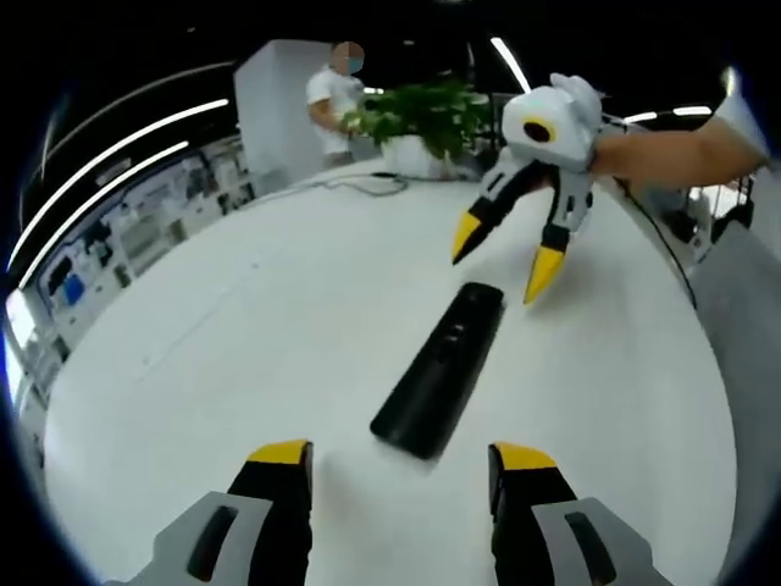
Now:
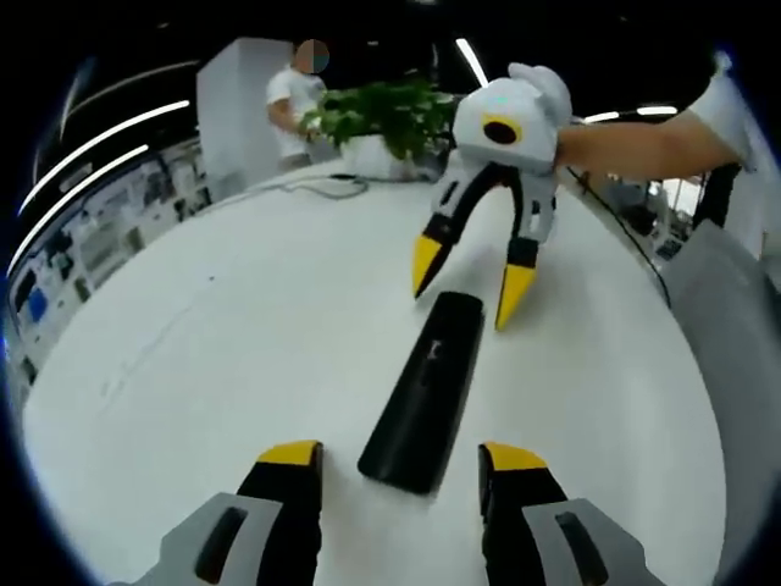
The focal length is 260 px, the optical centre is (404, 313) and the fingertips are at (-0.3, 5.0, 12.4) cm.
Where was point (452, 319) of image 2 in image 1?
[473, 306]
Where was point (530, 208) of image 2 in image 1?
[565, 201]
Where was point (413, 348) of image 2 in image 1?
[433, 330]
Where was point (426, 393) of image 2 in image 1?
[441, 369]
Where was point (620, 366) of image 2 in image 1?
[641, 363]
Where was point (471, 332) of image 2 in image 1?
[492, 318]
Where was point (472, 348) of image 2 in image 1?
[491, 332]
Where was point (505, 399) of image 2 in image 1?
[519, 382]
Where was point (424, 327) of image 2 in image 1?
[446, 312]
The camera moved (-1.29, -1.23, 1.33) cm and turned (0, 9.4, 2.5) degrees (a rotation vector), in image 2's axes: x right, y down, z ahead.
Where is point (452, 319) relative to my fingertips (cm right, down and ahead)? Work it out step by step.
In image 1: (473, 306)
Lens distortion: too large to triangulate
Depth ~ 18.6 cm
Right of the camera = (x - centre x) * depth / focal length = (452 - 404) * 18.6 / 260 = 3.4 cm
Down from the camera = (y - centre y) * depth / focal length = (319 - 313) * 18.6 / 260 = 0.4 cm
Offset = (right, down, depth) - fingertips = (3.4, 0.4, 18.6) - (-0.3, 5.0, 12.4) = (3.7, -4.6, 6.2) cm
Is that point where the fingertips would close? no
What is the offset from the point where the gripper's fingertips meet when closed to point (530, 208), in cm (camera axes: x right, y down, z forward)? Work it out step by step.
In image 1: (565, 201)
Lens distortion: too large to triangulate
Depth ~ 17.4 cm
Right of the camera ~ 9.8 cm
Down from the camera ~ -8.3 cm
Offset = (right, down, depth) - fingertips = (9.8, -8.3, 17.4) - (-0.3, 5.0, 12.4) = (10.1, -13.3, 5.0) cm
Is that point where the fingertips would close? no
